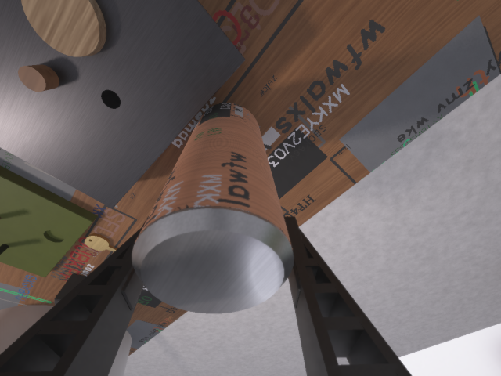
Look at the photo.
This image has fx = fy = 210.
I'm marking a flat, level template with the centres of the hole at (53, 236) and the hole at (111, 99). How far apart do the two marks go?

19 cm

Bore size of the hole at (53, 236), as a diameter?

2 cm

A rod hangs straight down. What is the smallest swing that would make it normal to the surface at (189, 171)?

90°

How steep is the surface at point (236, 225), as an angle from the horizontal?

45°

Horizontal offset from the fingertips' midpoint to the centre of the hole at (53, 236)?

21 cm

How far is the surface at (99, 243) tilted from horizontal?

0°

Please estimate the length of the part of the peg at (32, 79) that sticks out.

1 cm

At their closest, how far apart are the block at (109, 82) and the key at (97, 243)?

9 cm

